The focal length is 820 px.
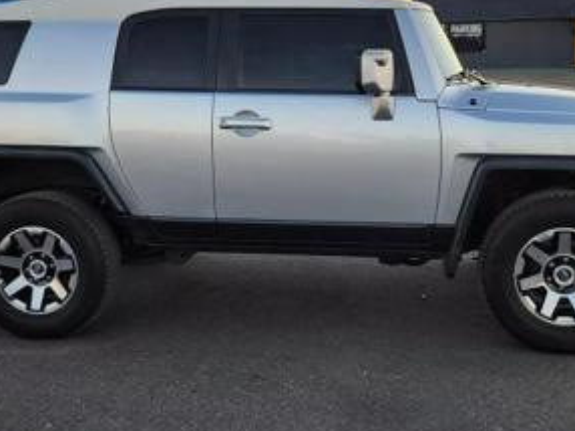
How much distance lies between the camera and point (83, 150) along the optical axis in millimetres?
4604

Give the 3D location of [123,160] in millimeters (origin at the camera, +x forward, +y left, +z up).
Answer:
(4588, 917, 316)

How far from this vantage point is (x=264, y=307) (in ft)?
17.4

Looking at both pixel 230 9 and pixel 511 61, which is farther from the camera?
pixel 511 61

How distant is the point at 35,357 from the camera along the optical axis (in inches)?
179

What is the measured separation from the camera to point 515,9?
44.5m

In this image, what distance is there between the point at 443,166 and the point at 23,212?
2.34 m

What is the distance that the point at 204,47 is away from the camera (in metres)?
4.57

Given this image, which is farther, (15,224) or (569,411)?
(15,224)

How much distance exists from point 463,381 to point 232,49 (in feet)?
7.07

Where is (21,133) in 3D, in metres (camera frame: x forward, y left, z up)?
(4.64, 1.51, 0.47)

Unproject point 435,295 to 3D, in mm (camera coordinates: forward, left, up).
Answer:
(5451, -982, -518)

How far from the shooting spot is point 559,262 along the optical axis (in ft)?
14.1

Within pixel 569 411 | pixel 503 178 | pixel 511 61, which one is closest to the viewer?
pixel 569 411

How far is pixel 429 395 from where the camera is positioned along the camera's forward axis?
3.96 meters

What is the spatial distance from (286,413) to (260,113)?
1.58 meters

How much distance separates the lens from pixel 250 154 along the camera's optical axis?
14.6 ft

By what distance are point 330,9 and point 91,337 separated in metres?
2.33

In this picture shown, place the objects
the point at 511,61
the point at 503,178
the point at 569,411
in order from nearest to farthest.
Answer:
the point at 569,411 < the point at 503,178 < the point at 511,61

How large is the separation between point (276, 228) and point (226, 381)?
2.91 ft

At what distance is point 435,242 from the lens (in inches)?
176

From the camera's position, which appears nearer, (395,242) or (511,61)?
(395,242)

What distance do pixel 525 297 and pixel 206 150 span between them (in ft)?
6.19
